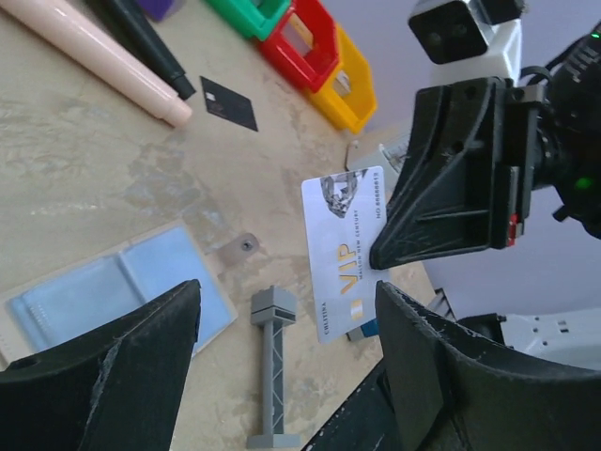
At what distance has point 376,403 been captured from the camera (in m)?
0.458

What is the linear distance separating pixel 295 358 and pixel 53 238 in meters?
0.246

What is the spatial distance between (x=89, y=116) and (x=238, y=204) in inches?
6.31

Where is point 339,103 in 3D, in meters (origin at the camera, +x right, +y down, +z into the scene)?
(0.058, -0.221, 0.647)

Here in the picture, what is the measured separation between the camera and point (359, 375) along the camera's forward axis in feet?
1.508

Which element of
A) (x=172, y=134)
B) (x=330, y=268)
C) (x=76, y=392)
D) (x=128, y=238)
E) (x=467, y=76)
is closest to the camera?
(x=76, y=392)

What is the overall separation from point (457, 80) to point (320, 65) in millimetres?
447

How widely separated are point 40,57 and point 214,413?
1.026 ft

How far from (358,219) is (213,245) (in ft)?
0.657

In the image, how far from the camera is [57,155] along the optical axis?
26.7 cm

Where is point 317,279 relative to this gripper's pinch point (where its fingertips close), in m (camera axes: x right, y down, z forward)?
(0.014, 0.001, 0.035)

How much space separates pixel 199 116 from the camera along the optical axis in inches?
15.96

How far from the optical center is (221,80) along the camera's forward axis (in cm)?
46.5

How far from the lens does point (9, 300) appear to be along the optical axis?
0.213m

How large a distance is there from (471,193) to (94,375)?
0.698ft

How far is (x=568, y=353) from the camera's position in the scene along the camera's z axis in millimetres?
421

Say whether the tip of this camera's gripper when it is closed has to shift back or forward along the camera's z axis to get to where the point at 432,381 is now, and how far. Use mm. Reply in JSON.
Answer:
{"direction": "back", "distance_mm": 64}

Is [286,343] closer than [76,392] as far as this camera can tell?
No

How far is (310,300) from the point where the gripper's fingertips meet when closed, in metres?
0.297

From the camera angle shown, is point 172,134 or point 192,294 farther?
point 172,134

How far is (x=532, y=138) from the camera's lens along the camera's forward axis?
212mm

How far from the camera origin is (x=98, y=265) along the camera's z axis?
0.833ft

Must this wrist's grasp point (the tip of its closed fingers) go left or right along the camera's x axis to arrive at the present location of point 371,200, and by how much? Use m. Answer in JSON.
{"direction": "right", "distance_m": 0.042}

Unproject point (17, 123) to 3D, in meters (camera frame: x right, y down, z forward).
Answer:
(-0.203, -0.074, 0.254)

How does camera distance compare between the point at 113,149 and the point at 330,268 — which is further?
the point at 113,149

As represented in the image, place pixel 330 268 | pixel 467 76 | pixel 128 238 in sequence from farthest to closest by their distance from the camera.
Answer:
pixel 128 238
pixel 467 76
pixel 330 268

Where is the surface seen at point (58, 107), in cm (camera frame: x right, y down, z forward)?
(-19.3, -9.4, 28.2)
